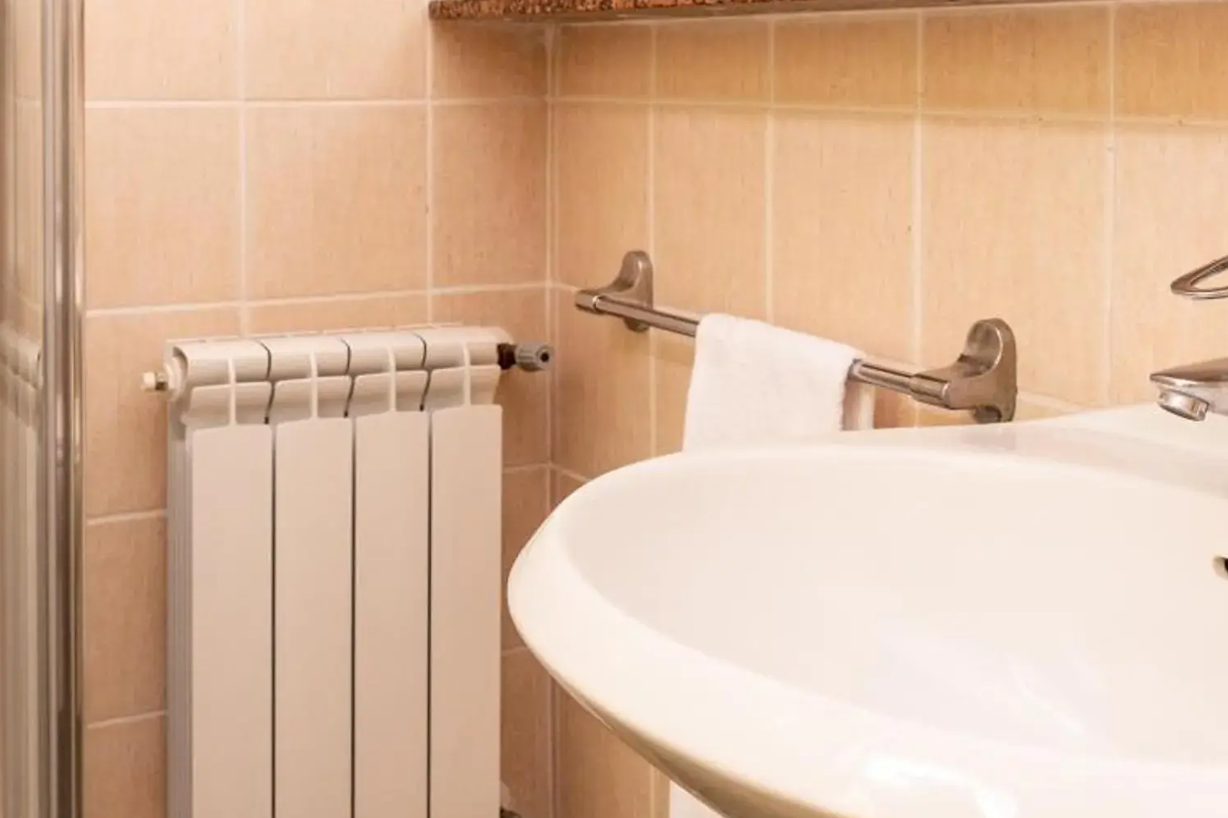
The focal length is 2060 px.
Q1. How far away from the viewer does the chrome towel bar at [935, 388] sit?
[1] 4 feet [2] 2 feet
A1. 1

Q2. what is distance of the white towel to the camera
[1] 3 feet [2] 5 feet [3] 8 feet [4] 13 feet
A2. 2

